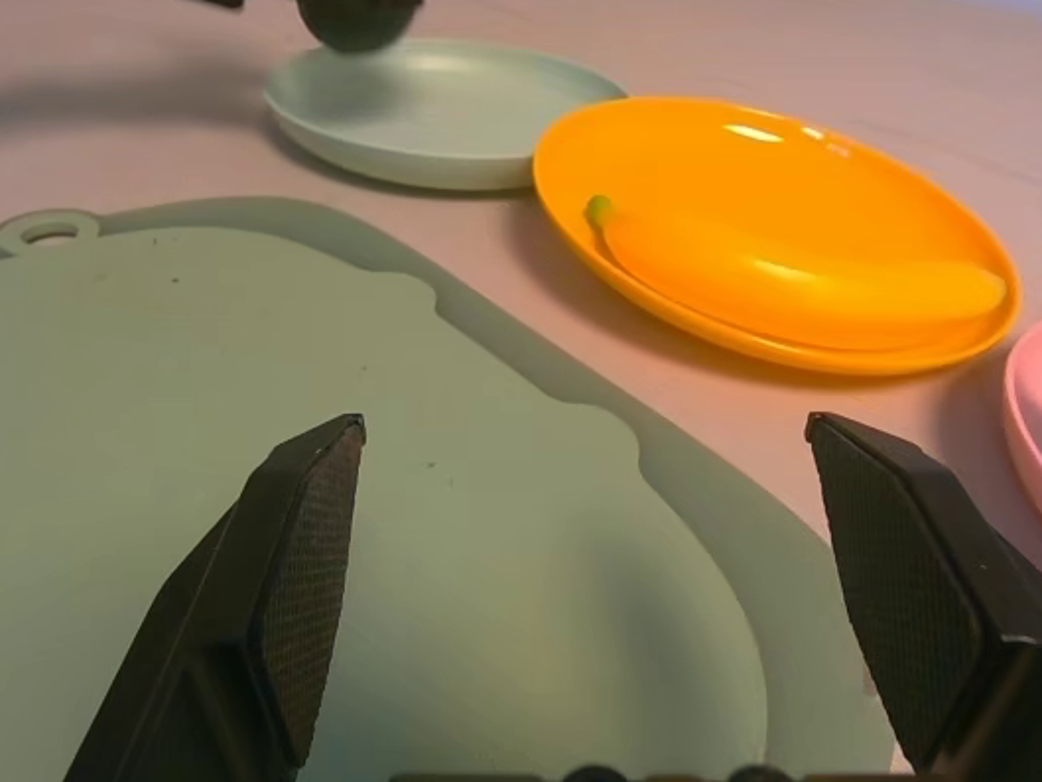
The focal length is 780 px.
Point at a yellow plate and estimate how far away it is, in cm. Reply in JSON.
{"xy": [779, 178], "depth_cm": 37.1}
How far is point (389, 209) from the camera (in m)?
0.33
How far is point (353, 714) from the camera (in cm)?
15.5
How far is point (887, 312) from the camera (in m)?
0.26
